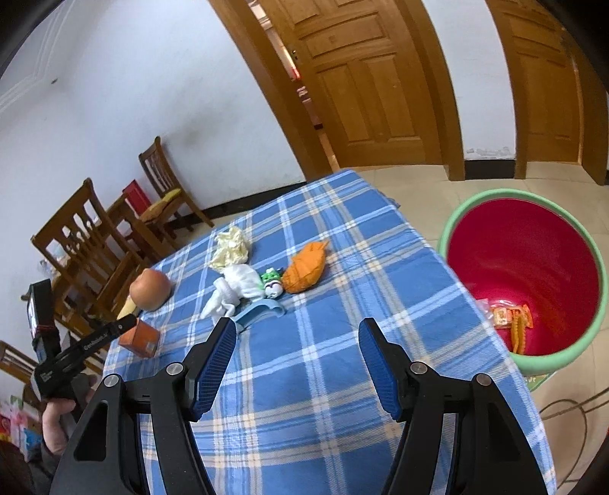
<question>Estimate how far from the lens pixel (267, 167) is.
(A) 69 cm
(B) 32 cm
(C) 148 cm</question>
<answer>C</answer>
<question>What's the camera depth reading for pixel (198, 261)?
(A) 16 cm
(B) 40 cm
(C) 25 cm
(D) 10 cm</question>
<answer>B</answer>
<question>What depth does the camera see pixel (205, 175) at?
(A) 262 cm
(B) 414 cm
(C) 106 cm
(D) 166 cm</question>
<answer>D</answer>
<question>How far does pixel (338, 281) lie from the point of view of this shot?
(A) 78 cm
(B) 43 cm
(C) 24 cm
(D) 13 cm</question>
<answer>C</answer>
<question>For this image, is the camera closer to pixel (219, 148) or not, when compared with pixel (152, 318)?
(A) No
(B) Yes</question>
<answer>A</answer>
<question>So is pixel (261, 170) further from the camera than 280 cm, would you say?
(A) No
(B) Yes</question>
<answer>A</answer>
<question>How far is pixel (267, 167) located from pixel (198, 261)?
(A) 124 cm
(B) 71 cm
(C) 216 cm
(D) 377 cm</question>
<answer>A</answer>
